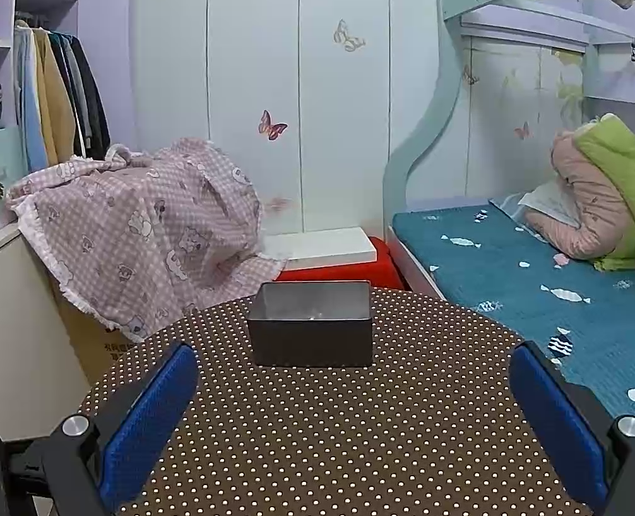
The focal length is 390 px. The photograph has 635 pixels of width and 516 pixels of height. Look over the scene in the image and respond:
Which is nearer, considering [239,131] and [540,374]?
[540,374]

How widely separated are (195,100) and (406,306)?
1385 mm

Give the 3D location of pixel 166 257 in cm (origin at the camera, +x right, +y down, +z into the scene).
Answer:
(-40.5, 0.2, 99.5)

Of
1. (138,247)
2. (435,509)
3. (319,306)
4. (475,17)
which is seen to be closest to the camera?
(435,509)

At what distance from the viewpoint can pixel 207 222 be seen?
1.217m

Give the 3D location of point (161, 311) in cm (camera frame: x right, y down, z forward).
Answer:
(-42.6, 14.8, 99.7)

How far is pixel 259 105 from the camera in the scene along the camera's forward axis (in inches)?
61.77

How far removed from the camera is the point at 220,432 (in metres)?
0.362

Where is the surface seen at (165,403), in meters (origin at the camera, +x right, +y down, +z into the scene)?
(-0.041, 0.039, 0.093)

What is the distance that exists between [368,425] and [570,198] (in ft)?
4.492

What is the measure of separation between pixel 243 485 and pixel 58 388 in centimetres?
107.8

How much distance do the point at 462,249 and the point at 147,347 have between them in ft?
3.906

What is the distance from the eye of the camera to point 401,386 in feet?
1.341

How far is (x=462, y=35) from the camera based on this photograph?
4.859ft

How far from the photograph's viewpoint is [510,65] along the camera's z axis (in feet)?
5.059

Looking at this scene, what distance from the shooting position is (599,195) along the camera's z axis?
43.37 inches

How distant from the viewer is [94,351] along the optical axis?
1135 mm

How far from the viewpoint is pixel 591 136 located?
1.154 m

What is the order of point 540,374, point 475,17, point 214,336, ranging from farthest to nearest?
point 475,17, point 214,336, point 540,374

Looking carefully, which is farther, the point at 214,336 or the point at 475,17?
the point at 475,17

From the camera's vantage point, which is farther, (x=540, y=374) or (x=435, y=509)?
(x=435, y=509)

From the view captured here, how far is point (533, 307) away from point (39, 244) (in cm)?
145.1

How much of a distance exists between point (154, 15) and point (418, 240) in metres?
1.492
